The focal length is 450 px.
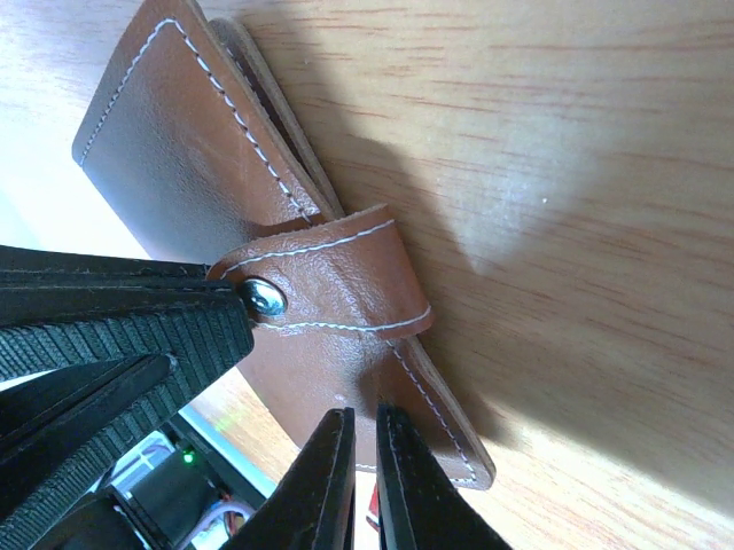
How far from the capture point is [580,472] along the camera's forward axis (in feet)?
0.268

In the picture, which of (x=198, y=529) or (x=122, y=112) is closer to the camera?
(x=122, y=112)

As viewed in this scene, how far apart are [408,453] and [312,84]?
0.203ft

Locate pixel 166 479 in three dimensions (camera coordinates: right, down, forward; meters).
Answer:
(-0.168, 0.177, 0.381)

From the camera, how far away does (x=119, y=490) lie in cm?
37.3

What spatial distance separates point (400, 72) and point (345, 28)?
11mm

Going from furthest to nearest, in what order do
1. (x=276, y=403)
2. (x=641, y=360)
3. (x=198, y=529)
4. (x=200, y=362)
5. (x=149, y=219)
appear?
(x=198, y=529), (x=276, y=403), (x=149, y=219), (x=200, y=362), (x=641, y=360)

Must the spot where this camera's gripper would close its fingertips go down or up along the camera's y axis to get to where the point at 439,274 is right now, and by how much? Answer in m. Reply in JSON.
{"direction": "up", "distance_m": 0.033}

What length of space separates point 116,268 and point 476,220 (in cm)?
6.2

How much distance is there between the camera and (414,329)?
7.5cm

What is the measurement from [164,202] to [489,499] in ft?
0.341

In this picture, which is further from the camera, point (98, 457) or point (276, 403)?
point (276, 403)

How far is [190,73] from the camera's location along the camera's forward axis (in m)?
0.069

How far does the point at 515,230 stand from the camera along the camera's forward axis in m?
0.063

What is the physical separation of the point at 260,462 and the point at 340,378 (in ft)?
0.757

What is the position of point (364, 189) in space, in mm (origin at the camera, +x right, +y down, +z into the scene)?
(0, -15, 80)

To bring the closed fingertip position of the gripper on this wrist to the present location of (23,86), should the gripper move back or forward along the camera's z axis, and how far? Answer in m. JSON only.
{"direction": "forward", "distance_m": 0.091}

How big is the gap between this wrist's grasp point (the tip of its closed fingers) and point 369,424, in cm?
0.6

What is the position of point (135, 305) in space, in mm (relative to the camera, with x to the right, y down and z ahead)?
(-36, 5, 71)

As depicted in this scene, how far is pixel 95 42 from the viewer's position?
4.70 inches

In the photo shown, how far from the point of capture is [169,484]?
379 millimetres

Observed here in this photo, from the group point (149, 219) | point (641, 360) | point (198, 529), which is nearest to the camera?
point (641, 360)

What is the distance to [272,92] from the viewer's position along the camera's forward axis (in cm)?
7.6

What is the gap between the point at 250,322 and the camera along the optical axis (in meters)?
0.089

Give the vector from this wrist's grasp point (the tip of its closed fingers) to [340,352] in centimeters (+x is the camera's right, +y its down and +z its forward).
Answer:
(-0.5, -1.8, -0.6)

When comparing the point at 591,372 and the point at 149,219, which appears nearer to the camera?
the point at 591,372

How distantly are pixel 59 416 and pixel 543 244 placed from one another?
0.296 feet
